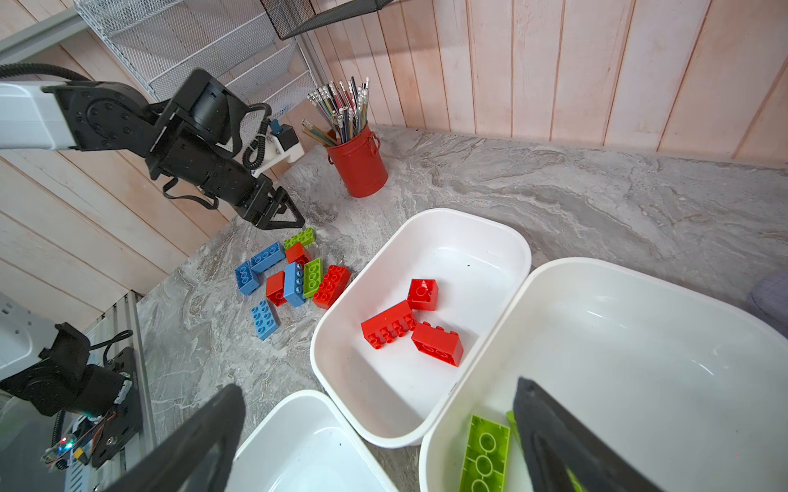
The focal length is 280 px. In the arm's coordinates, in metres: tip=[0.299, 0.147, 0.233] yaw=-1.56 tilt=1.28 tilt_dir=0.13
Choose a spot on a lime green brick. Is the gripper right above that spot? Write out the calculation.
Lime green brick: at (485, 452)
Where the gripper would land: (460, 476)
Gap right in the picture ≈ 0.023 m
Gap up in the picture ≈ 0.013 m
Picture right, in the arm's axes = (cos(yaw), sin(yaw)) = (cos(-1.56), sin(-1.56)) = (0.011, -1.000)
Picture up, in the arm's axes = (-sin(yaw), cos(yaw)) = (1.000, 0.011)
Move = gap right · picture right + gap up · picture up = 0.023 · (0.011, -1.000) + 0.013 · (1.000, 0.011) = (0.013, -0.023) m
Goal = tip + move = (0.299, 0.147) + (0.013, -0.023) = (0.312, 0.124) m
Distance to move = √(0.013² + (-0.023)²) = 0.026 m
Lined up (within 0.02 m)? 0.026 ≥ 0.02, so no
